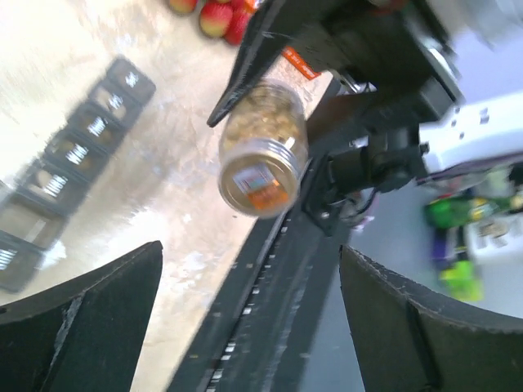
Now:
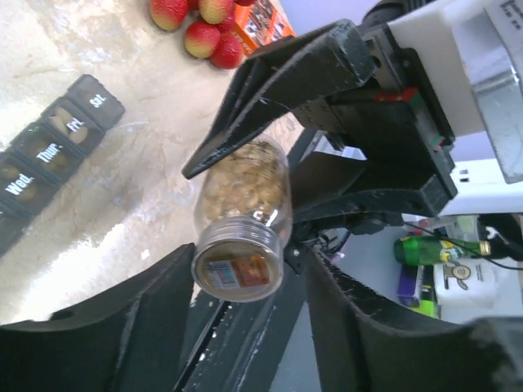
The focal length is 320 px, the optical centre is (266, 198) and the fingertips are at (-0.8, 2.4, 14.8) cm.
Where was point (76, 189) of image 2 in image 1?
[121, 161]
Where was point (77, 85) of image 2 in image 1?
[113, 68]
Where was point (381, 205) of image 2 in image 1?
[390, 125]
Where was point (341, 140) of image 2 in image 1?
[349, 77]
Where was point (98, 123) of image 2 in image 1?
[134, 99]
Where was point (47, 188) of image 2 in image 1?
[99, 158]
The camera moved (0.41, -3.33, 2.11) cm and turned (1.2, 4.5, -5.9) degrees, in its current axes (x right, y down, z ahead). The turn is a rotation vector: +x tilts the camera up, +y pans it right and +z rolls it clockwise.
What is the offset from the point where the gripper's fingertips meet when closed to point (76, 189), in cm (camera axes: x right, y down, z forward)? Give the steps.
In image 1: (121, 161)
Lens distortion: small
With the camera's turn undone = (121, 161) rotated by (-1.2, -4.5, 5.9) degrees = (95, 150)
Shift in y = 150 - 189 = -39 px
Pixels from centre = 150 - 198 = -48 px
Depth = (focal length * move down - pixels from centre * move ahead) / shift = (320 * (-3.33) - (-48) * 2.11) / (-39) = (-1065.6 - (-101.28)) / (-39) = -964.32 / (-39) = 24.7 cm
Right of the camera ≈ -14.8 cm
Down from the camera ≈ -0.7 cm
Offset = (right, down, depth) - fingertips = (-14.8, -0.7, 24.7) - (-0.8, 2.4, 14.8) = (-14.0, -3.1, 9.9) cm
Is that point where the fingertips would close? no
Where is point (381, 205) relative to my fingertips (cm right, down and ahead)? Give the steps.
In image 1: (390, 125)
Lens distortion: small
With the camera's turn undone = (390, 125) rotated by (-1.2, -4.5, 5.9) degrees = (368, 145)
Shift in y = 145 - 205 = -60 px
Pixels from centre = 145 - 198 = -53 px
Depth = (focal length * move down - pixels from centre * move ahead) / shift = (320 * (-3.33) - (-53) * 2.11) / (-60) = (-1065.6 - (-111.83)) / (-60) = -953.77 / (-60) = 15.9 cm
Right of the camera = (x - centre x) * depth / focal length = (381 - 266) * 15.9 / 320 = 5.7 cm
Down from the camera = (y - centre y) * depth / focal length = (205 - 198) * 15.9 / 320 = 0.3 cm
Offset = (right, down, depth) - fingertips = (5.7, 0.3, 15.9) - (-0.8, 2.4, 14.8) = (6.5, -2.1, 1.1) cm
Is that point where the fingertips would close? no
